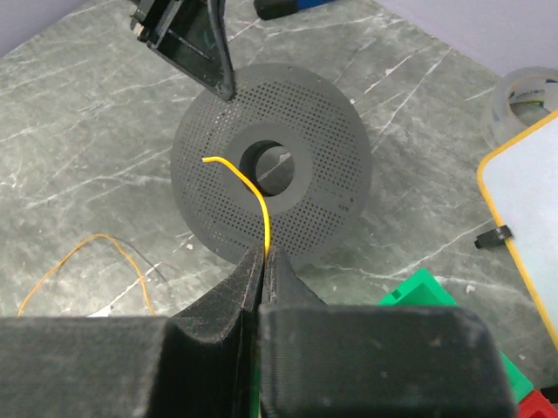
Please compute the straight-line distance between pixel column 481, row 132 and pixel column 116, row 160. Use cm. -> About 48.2 centimetres.
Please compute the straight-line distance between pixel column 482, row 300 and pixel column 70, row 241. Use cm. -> About 49.0 centimetres.
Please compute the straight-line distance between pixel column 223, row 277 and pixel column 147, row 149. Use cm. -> About 21.9 centimetres.
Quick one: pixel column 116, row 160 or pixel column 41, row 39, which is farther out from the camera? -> Pixel column 41, row 39.
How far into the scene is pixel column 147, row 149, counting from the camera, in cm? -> About 52.5 centimetres.
